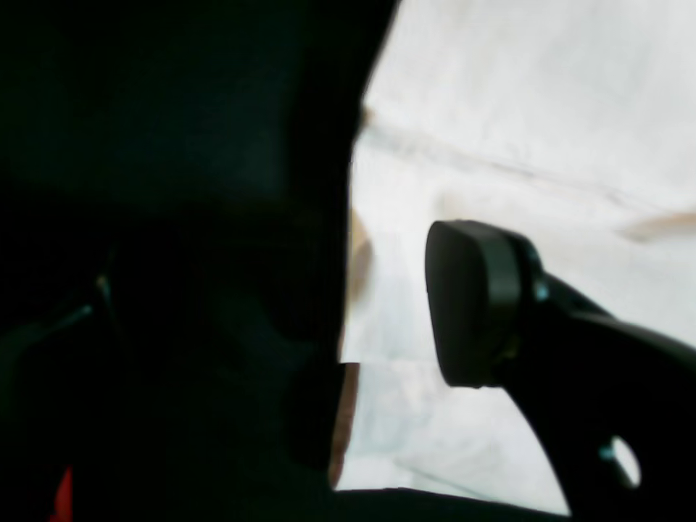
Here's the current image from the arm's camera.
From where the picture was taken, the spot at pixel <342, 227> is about 6.1 in away.
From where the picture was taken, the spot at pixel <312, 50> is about 5.5 in away.
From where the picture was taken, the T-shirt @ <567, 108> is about 5.7 in away.
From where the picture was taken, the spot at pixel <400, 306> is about 5.8 in away.
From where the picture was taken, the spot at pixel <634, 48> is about 5.5 in away.
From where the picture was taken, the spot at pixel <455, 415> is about 6.5 in away.
